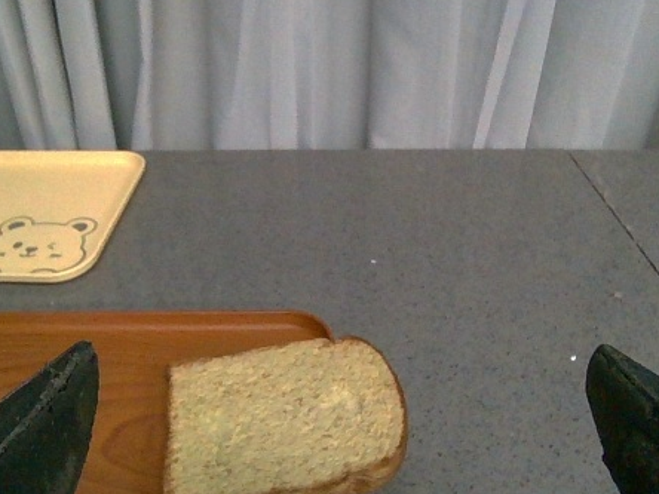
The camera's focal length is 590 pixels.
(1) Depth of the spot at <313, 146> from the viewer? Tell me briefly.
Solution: The spot at <313, 146> is at a depth of 70.6 cm.
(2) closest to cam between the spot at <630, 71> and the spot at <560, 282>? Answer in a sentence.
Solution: Out of the spot at <630, 71> and the spot at <560, 282>, closest to the camera is the spot at <560, 282>.
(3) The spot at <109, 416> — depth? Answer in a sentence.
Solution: The distance from the camera to the spot at <109, 416> is 38.1 cm.
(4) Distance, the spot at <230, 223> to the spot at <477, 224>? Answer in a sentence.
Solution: The spot at <230, 223> and the spot at <477, 224> are 23.7 cm apart.
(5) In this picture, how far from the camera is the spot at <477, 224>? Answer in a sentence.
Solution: Relative to the camera, the spot at <477, 224> sits at a depth of 57.6 cm.
